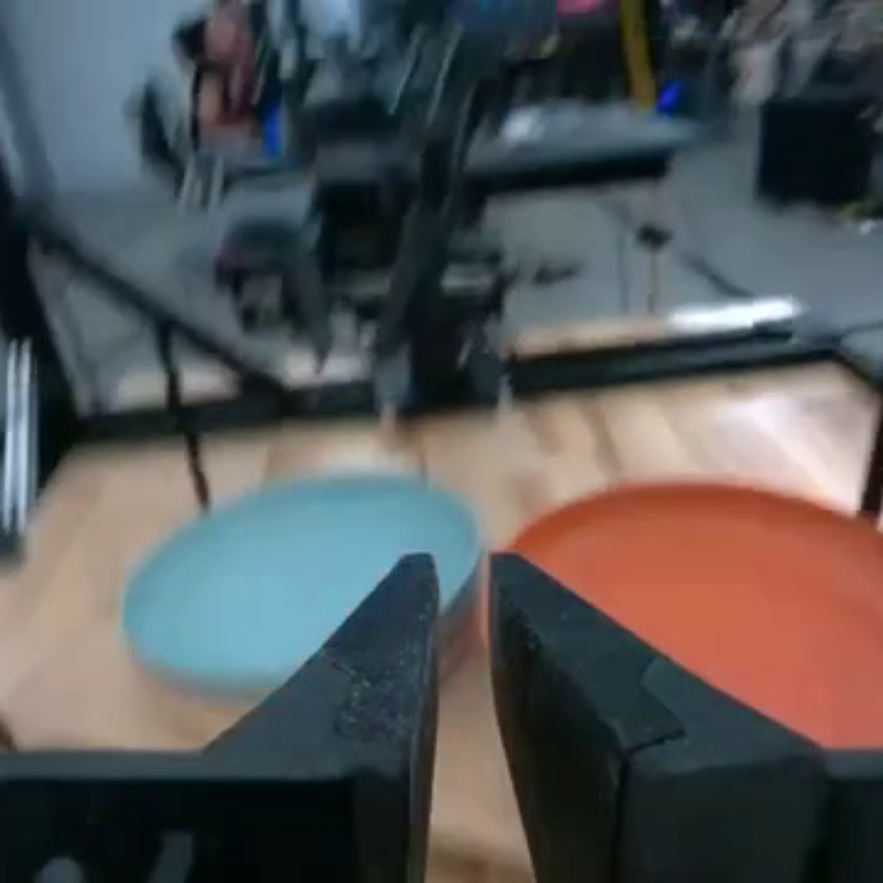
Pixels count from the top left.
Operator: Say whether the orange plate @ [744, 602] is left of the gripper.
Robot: no
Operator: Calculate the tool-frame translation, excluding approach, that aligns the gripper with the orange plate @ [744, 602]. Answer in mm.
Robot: It's 152 mm right and 142 mm down in the gripper's frame.
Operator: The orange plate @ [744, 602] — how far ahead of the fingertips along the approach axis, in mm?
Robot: About 224 mm, forward only.
